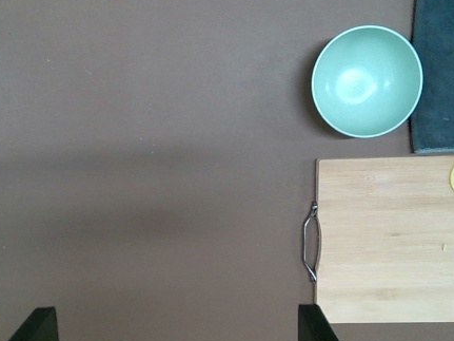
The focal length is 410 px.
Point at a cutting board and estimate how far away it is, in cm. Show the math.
Position in the image: (408, 246)
Endpoints: (428, 157), (429, 321)
Size in the image = sqrt((429 - 428)^2 + (321 - 157)^2) = 164 px
True size: about 23.6 cm
Distance from the camera = focal length * true size / size in the image = 410 * 23.6 / 164 = 59.0 cm
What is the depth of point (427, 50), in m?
0.529
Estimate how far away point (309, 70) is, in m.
0.542
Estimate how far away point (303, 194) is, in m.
0.566
